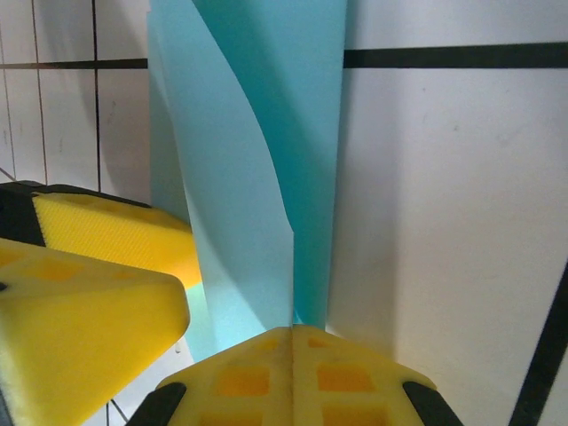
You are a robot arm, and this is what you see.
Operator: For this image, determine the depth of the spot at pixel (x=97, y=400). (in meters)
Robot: 0.073 meters.
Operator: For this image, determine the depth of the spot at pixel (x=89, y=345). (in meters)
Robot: 0.071 meters.
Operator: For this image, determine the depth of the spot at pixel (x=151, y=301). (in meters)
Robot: 0.080 meters.
